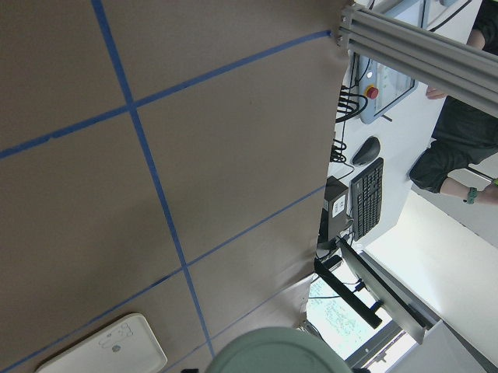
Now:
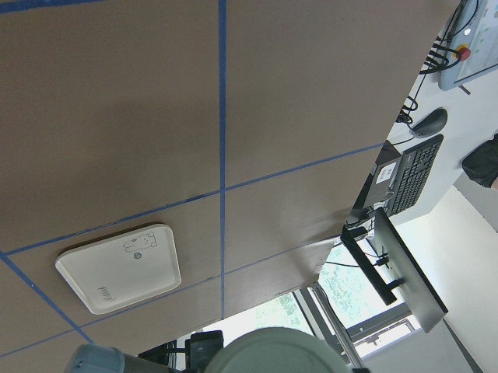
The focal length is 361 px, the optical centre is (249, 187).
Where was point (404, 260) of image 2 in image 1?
[375, 284]
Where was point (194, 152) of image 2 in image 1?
[146, 243]
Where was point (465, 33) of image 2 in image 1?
[368, 76]
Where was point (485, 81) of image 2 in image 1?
[403, 105]
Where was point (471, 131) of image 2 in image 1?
[407, 148]
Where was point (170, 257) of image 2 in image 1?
[151, 340]
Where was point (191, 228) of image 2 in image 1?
[163, 309]
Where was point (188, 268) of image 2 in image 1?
[172, 345]
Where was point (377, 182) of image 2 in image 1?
[333, 215]
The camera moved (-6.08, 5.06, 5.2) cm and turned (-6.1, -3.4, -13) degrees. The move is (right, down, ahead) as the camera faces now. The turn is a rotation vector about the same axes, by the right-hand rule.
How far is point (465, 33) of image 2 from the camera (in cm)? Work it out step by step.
Match in image 1: (368, 76)
Lens distortion: small
Without the rotation = (368, 76) rotated by (6.1, 3.4, 13) degrees = (425, 64)
Parallax in x = 425 − 465 = -40 px
Pixels from centre = 425 − 249 = 176 px
Depth = (focal length × move right − pixels from centre × move ahead) / parallax = (361 × (-6.08) − 176 × 5.2) / (-40) = (-2194.88 − 915.2) / (-40) = -3110.08 / (-40) = 77.8 cm
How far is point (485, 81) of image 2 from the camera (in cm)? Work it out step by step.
Match in image 1: (403, 105)
Lens distortion: small
Without the rotation = (403, 105) rotated by (6.1, 3.4, 13) degrees = (453, 103)
Parallax in x = 453 − 485 = -32 px
Pixels from centre = 453 − 249 = 204 px
Depth = (focal length × move right − pixels from centre × move ahead) / parallax = (361 × (-6.08) − 204 × 5.2) / (-32) = (-2194.88 − 1060.8) / (-32) = -3255.68 / (-32) = 101.7 cm
